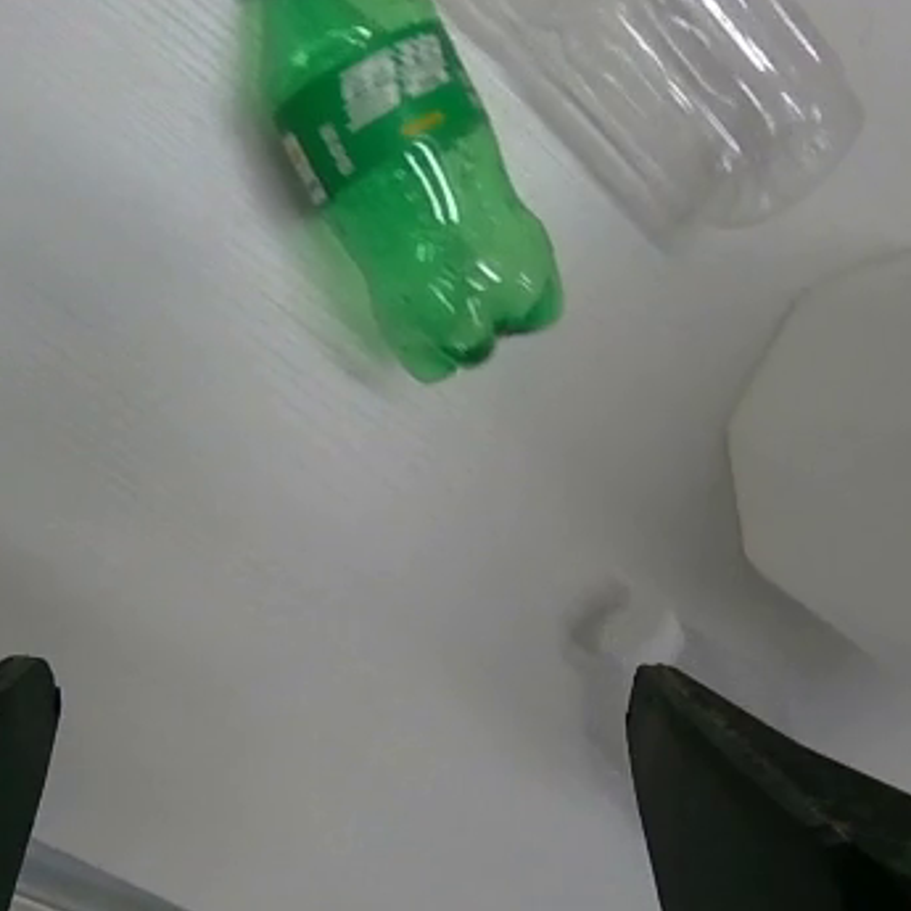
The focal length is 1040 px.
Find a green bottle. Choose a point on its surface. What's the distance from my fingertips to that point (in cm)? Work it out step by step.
Where the fingertips would meet: pixel (336, 683), depth: about 14.9 cm
Green bottle: pixel (384, 128), depth: about 30.4 cm
Forward = object depth - fingertip depth = 30.4 - 14.9 = 15.5 cm
Right of the fingertips: about 0.8 cm
Down from the fingertips: about -14.6 cm
Distance = sqrt(forward^2 + right^2 + down^2) = sqrt(15.5^2 + 0.8^2 + (-14.6)^2) = 21.3 cm
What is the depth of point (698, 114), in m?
0.387
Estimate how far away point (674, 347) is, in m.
0.413
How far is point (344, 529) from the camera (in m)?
0.400
